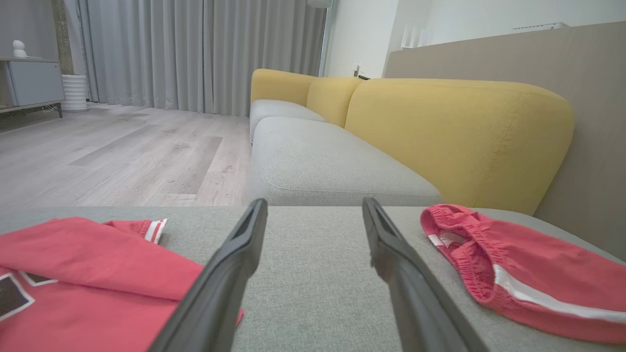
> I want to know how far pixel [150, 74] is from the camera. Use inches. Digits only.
115.3
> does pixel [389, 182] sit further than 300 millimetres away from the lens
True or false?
True
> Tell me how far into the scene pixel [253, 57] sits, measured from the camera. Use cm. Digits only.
315.4
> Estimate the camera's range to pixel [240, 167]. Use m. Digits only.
1.566
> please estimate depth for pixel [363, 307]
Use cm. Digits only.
22.5
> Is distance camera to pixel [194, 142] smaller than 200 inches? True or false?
True
